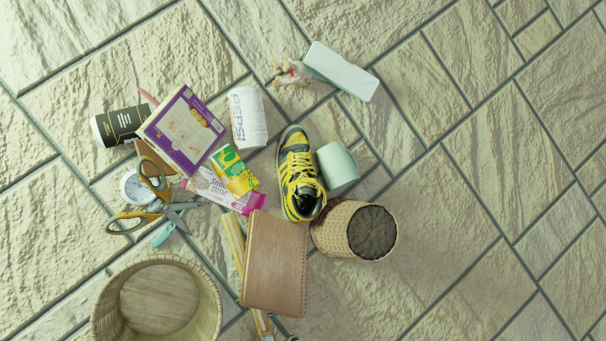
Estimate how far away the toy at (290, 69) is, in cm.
104.8
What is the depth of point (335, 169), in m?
1.021
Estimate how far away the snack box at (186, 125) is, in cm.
93.0
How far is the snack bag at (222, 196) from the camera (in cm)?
100.4
